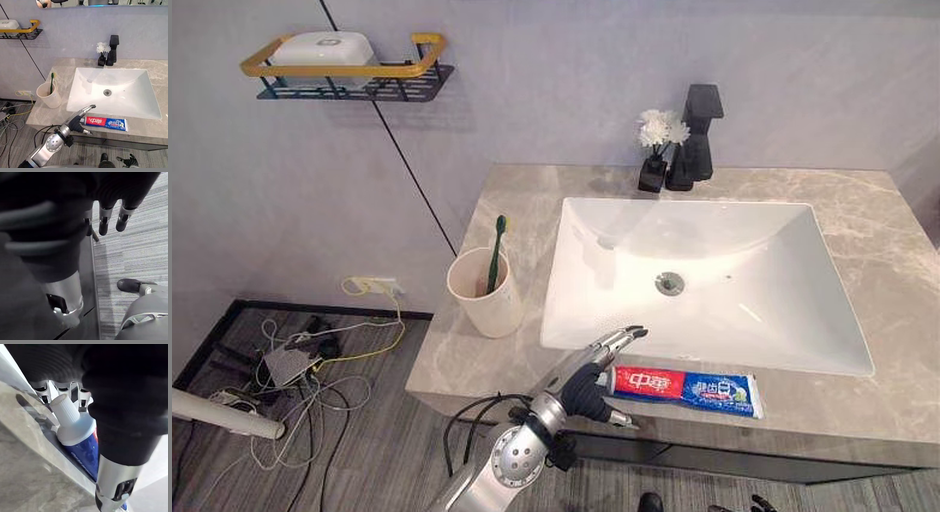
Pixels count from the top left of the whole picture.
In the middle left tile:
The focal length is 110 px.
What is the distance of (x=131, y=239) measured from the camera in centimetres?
61.2

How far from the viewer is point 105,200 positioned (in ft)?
0.248

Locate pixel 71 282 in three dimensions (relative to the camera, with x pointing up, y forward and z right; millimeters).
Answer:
(-21, 82, -10)

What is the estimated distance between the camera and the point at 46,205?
0.040 meters

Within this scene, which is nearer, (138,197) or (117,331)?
(138,197)

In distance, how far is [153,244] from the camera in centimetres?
56.2

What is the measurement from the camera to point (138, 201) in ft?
0.308

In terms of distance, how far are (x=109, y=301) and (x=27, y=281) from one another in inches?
21.42

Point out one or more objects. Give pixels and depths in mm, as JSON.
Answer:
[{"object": "floor", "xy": [159, 242], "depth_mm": 553}]

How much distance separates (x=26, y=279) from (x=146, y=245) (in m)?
0.614

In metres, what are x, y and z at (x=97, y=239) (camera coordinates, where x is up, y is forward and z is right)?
(0.108, 0.691, 0.086)

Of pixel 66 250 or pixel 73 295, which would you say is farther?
pixel 73 295

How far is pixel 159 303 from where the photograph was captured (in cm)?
13.3

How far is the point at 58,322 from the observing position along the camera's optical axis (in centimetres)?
16.5

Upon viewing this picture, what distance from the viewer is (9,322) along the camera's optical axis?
0.100 meters

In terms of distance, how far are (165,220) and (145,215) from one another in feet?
0.357

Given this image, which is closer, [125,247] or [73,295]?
[73,295]

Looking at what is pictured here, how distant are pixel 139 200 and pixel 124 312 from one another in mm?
586
